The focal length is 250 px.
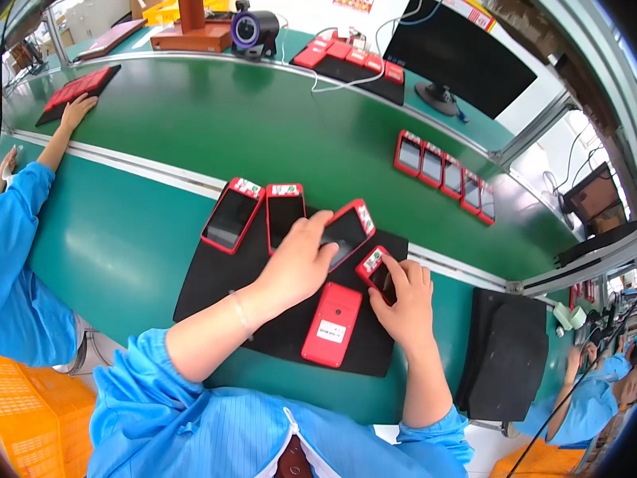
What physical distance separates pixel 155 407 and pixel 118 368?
0.198ft

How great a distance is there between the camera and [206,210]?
0.391m

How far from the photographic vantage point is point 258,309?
24.8 cm

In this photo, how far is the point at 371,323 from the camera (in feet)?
1.181

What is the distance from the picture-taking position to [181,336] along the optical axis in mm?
224

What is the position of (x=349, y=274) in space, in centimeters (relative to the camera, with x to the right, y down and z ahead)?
(5.0, 5.8, 39.0)

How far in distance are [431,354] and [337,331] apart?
0.144 m

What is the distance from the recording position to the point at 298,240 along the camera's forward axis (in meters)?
0.295

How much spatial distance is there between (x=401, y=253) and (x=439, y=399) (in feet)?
0.873

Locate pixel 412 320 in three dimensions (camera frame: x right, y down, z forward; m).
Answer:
(0.131, 0.111, 0.306)

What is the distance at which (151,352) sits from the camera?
199 millimetres

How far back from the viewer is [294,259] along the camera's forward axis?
277mm

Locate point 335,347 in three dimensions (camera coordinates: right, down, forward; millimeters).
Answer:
(27, 158, 330)

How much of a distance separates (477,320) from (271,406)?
0.421 metres

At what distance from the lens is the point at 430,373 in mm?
284

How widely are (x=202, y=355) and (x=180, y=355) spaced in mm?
27

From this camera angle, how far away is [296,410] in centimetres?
22.1

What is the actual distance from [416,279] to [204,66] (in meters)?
0.976
